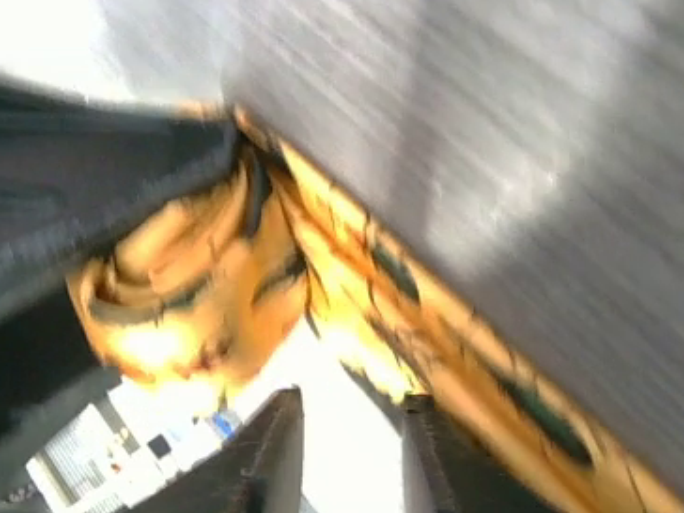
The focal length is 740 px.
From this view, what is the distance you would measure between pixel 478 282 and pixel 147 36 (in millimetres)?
108

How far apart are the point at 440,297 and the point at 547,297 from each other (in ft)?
0.086

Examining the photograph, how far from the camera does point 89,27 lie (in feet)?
0.702

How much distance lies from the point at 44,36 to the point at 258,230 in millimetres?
160

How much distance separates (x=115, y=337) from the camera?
0.142 meters

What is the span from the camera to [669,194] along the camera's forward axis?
7.7 cm

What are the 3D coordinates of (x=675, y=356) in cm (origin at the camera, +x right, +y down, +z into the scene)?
(4.1, 1.2, 8.8)

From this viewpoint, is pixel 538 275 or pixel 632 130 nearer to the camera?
pixel 632 130

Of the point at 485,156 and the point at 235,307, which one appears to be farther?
the point at 235,307

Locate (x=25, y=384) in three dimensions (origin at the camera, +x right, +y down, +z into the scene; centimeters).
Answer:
(-7.2, 2.9, 16.7)

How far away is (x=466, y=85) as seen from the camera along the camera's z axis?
9.4cm

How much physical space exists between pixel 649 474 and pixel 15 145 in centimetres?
13.0

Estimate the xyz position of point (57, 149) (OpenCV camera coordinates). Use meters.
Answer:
(-0.056, -0.021, 0.148)

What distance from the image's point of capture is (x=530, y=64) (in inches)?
3.30

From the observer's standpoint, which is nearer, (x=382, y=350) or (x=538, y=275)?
(x=538, y=275)

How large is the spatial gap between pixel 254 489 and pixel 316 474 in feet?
0.713

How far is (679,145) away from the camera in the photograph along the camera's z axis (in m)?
0.073

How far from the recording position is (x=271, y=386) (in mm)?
277

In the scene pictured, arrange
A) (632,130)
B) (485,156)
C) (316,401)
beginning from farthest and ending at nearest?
(316,401)
(485,156)
(632,130)

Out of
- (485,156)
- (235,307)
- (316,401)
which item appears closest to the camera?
(485,156)

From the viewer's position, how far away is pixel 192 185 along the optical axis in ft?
0.470

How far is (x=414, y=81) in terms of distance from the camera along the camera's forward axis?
0.103 metres
